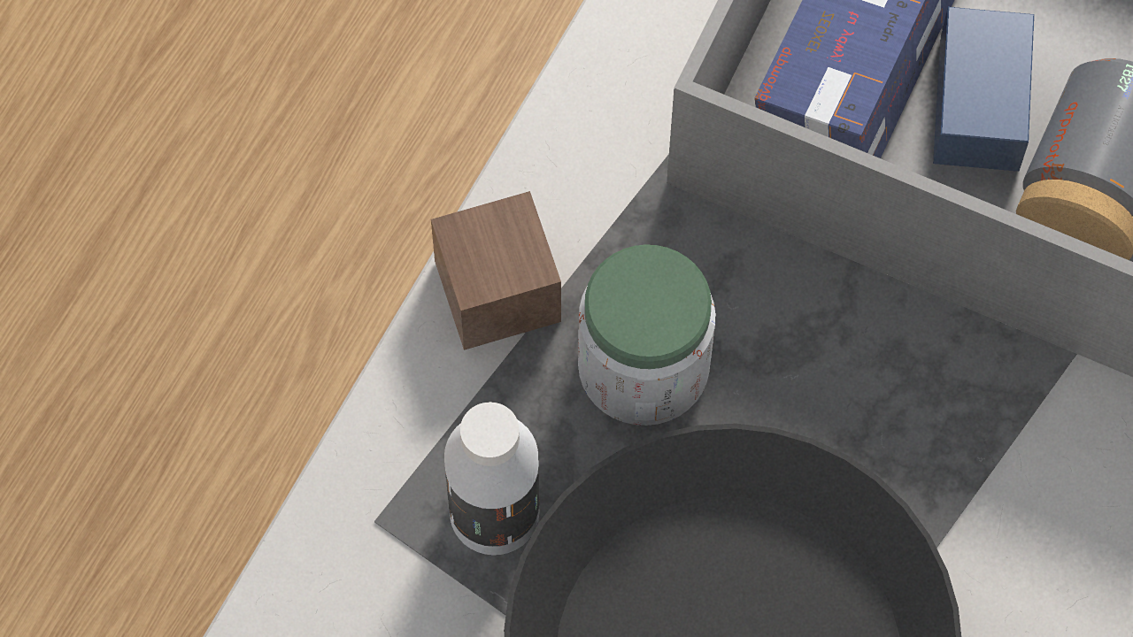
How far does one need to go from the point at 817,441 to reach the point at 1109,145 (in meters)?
0.23

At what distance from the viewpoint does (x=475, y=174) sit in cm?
265.9

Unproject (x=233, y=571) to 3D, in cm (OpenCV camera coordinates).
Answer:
(-27.5, 20.9, 251.9)

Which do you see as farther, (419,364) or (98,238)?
(98,238)

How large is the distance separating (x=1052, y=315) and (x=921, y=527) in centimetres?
14.9

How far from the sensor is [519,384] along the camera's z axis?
5.585ft

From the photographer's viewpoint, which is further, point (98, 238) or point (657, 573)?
point (98, 238)

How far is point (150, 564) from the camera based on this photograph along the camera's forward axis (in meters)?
2.52

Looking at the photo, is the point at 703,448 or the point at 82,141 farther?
the point at 82,141

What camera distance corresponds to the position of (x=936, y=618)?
161.6 cm

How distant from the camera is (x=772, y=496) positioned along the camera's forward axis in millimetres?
1669

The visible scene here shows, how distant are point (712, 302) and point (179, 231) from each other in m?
1.08

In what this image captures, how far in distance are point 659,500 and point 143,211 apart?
1.08 m

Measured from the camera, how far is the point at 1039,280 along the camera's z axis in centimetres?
164.9

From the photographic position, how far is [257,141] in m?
2.67

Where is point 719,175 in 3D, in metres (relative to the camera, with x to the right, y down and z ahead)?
(0.085, -0.080, 1.711)

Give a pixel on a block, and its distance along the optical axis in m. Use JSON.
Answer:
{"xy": [497, 270], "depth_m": 1.667}

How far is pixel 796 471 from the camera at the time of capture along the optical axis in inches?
65.14
